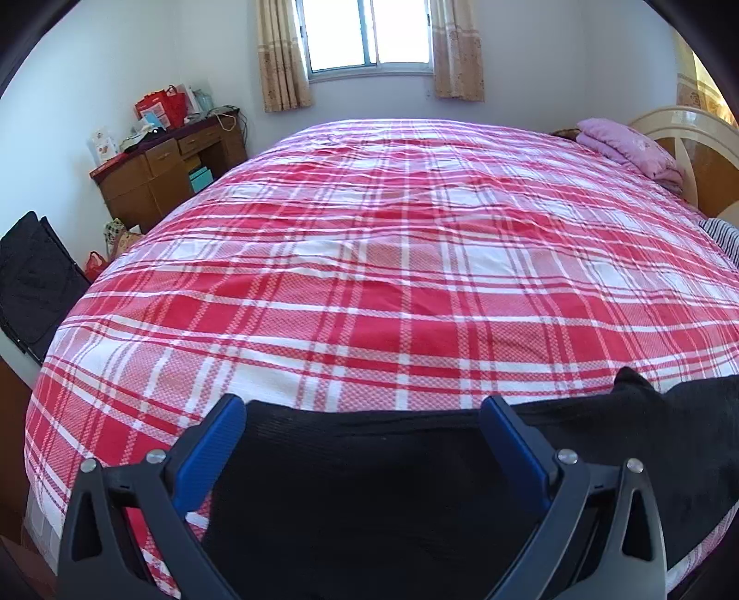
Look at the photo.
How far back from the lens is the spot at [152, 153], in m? 1.05 m
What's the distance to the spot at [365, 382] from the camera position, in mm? 165 mm
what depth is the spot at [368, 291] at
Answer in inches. 9 in
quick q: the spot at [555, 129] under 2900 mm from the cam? yes
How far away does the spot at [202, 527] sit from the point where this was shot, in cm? 10 cm
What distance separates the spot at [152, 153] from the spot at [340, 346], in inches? 67 in
